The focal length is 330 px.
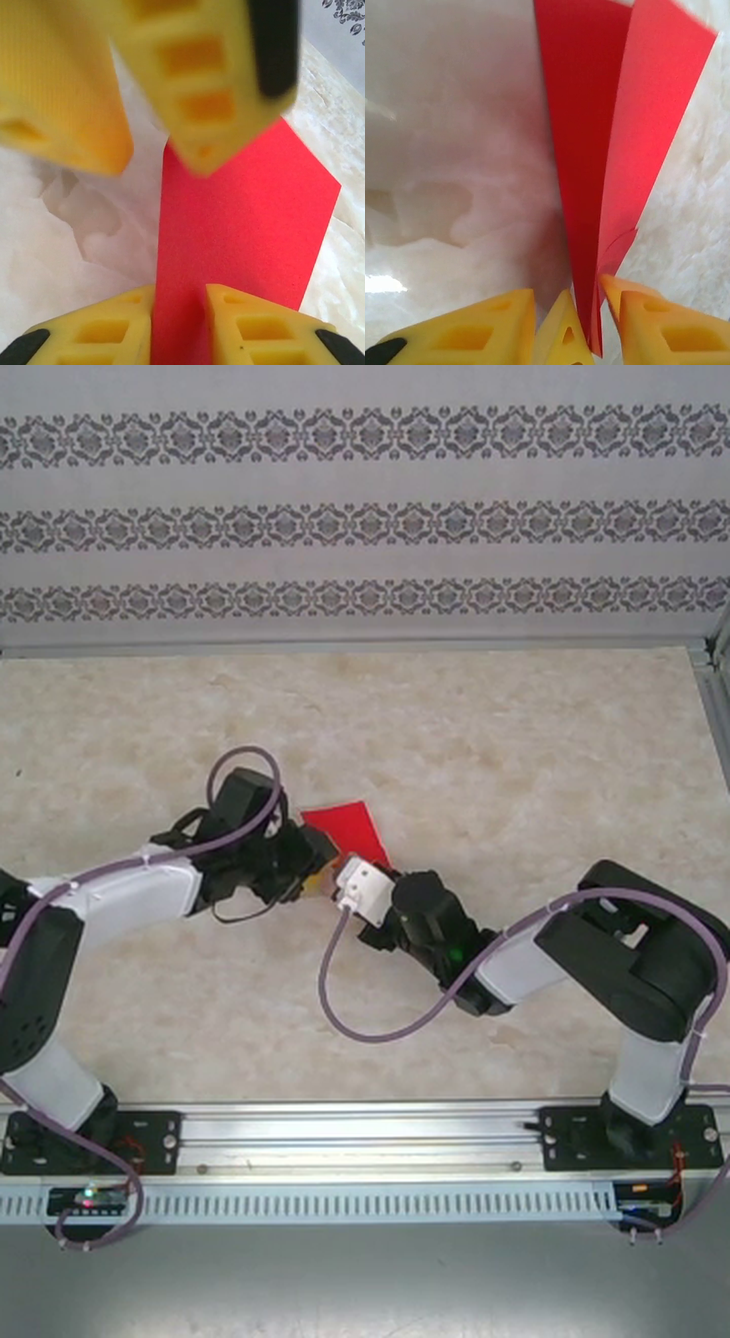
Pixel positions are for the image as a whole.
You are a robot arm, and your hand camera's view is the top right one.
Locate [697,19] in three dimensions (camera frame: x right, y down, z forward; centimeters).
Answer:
(9.2, -9.9, 19.3)

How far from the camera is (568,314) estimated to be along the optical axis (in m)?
0.122

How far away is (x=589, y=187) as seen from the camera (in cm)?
15.2

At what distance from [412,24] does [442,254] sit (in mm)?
83

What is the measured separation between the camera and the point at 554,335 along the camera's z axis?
11.4cm

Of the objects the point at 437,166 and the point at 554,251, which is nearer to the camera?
the point at 437,166

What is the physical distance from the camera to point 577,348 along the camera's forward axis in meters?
0.119

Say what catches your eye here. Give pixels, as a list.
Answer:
- paper (606,132)

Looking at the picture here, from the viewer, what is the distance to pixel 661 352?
5.9 centimetres

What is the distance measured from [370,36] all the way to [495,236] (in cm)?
8.8

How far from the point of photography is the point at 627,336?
86 millimetres

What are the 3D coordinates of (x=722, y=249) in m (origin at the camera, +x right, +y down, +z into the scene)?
(0.211, 0.080, 0.378)

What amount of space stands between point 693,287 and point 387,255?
335 mm

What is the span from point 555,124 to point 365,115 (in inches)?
2.85

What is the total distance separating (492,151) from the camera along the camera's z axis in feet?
0.440

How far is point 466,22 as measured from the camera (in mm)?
111

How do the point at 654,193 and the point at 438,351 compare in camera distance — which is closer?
the point at 438,351

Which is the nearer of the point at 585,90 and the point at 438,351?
the point at 438,351
